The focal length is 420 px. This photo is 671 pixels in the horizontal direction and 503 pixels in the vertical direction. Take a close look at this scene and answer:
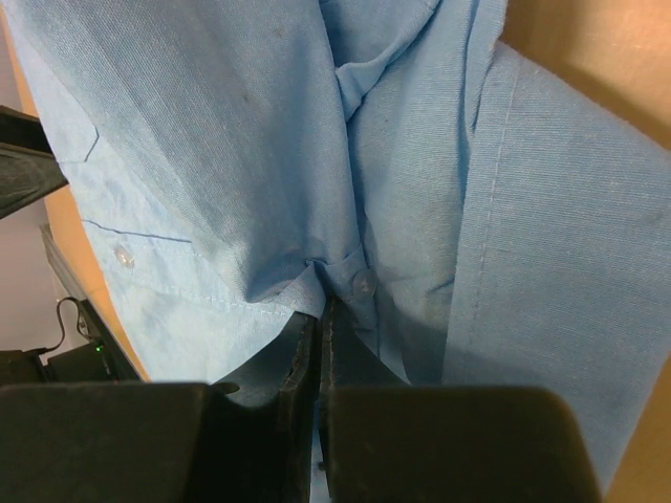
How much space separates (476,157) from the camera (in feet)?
0.339

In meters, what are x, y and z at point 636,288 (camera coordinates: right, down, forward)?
(0.065, 0.007, 0.090)

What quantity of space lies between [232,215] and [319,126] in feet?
0.125

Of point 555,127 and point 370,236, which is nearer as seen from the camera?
point 555,127

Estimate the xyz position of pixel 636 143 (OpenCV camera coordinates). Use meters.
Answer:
(0.061, -0.023, 0.084)

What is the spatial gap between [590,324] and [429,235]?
0.154 feet

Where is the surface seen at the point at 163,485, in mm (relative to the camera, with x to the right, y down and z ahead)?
(-12, 16, 29)

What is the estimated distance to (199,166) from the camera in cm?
11.3

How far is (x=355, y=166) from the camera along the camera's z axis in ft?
0.448

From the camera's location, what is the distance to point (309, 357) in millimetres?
91

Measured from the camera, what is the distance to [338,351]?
94 mm

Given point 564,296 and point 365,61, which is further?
point 365,61

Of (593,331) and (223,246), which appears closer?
(593,331)

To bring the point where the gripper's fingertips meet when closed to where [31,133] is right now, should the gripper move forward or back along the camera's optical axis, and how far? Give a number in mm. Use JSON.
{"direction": "forward", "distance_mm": 107}

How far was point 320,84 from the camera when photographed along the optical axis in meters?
0.123

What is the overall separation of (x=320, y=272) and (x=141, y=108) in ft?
0.238

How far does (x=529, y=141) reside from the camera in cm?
9.6

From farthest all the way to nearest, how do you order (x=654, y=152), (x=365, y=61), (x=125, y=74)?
(x=365, y=61), (x=125, y=74), (x=654, y=152)

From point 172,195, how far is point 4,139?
207 millimetres

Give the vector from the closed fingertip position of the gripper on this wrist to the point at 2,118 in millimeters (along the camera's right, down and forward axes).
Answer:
(-200, -102, 102)

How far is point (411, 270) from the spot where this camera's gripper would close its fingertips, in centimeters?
3.6

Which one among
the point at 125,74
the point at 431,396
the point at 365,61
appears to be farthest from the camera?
the point at 365,61

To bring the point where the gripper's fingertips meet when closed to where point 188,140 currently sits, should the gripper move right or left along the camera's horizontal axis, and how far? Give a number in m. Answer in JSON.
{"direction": "left", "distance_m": 0.035}

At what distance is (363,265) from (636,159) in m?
0.082

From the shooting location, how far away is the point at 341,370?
0.269 ft

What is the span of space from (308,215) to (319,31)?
0.054 metres

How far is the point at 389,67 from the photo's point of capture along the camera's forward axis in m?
0.120
